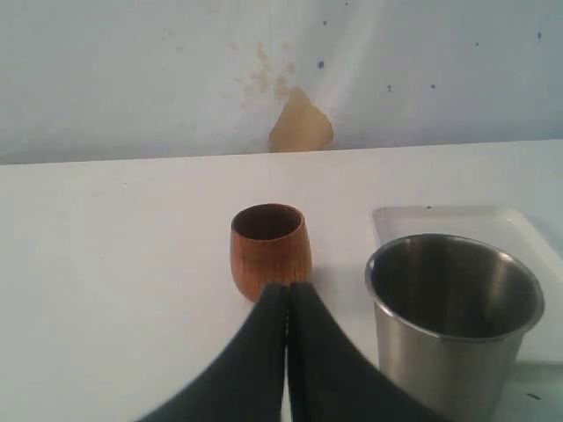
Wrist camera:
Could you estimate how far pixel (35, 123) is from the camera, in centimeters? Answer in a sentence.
Relative to the camera, pixel (35, 123) sits at a depth of 70.8 centimeters.

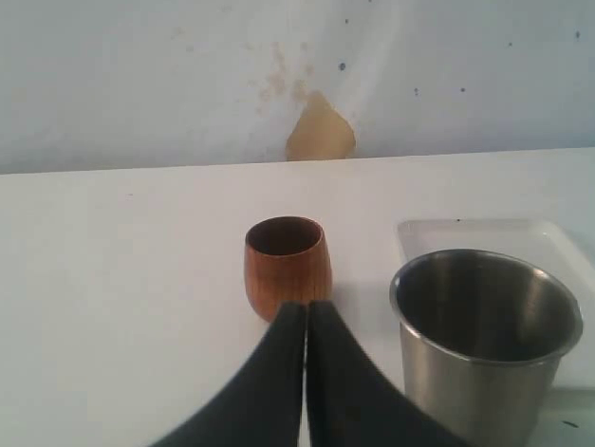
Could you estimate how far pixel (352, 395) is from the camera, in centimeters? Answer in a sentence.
Relative to the camera, pixel (352, 395) sits at a depth of 7.5 centimeters.

